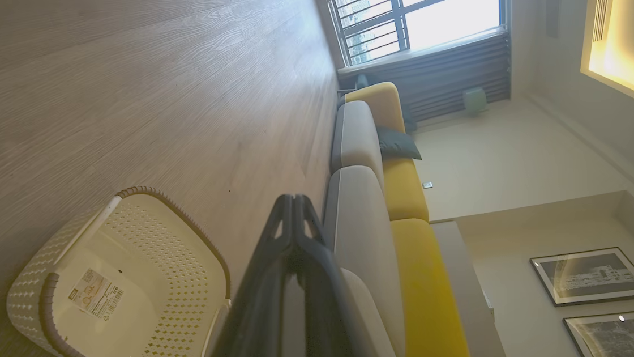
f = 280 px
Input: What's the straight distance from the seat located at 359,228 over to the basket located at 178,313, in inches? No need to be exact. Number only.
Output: 43
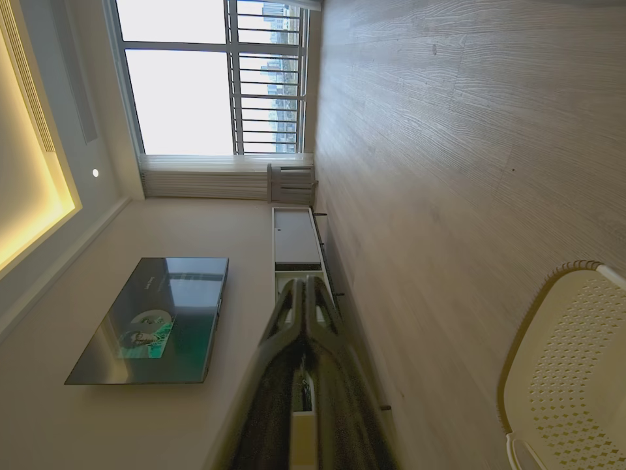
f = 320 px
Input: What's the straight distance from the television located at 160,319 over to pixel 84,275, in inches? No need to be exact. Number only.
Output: 40
